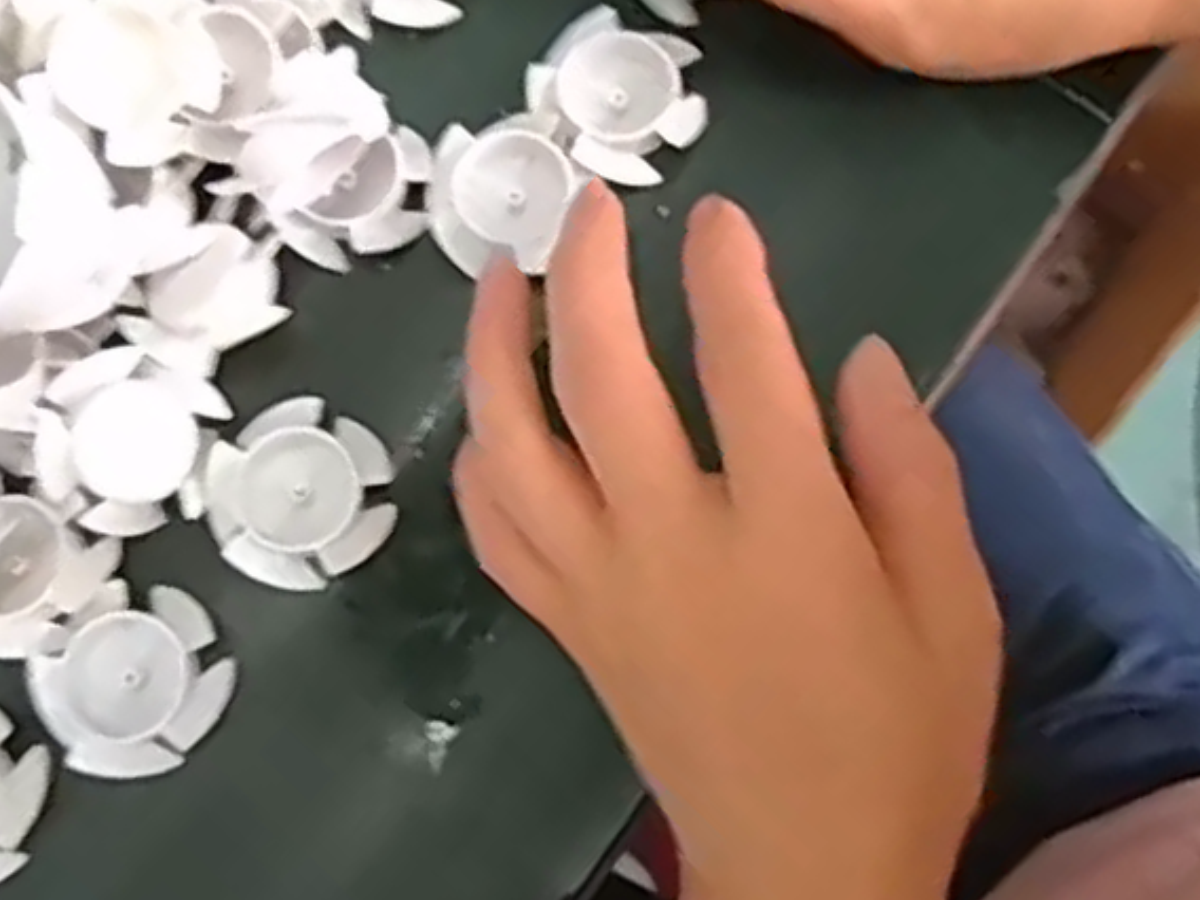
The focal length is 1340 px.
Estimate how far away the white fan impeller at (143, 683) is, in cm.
29.5
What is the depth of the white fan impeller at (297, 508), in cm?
30.3
